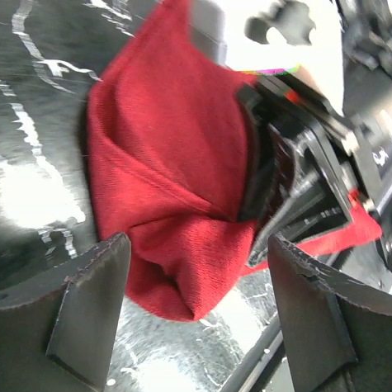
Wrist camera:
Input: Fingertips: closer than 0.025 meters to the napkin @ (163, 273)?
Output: No
